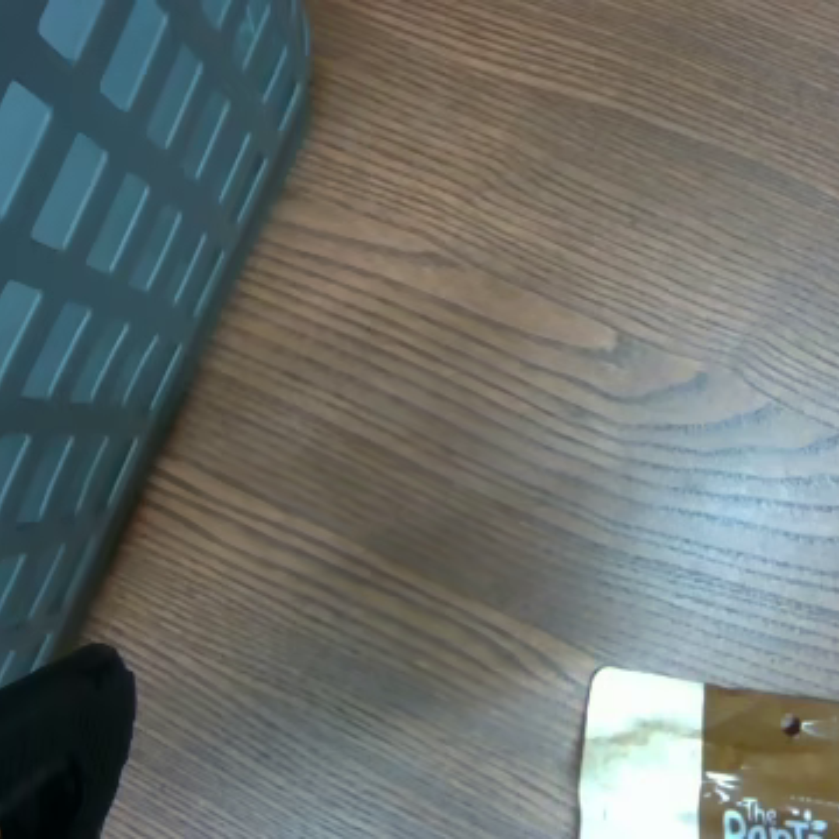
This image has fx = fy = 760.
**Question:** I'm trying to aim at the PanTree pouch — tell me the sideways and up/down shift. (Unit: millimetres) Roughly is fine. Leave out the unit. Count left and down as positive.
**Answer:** [-72, 165]

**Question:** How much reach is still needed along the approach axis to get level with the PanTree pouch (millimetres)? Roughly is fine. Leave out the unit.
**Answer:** 126

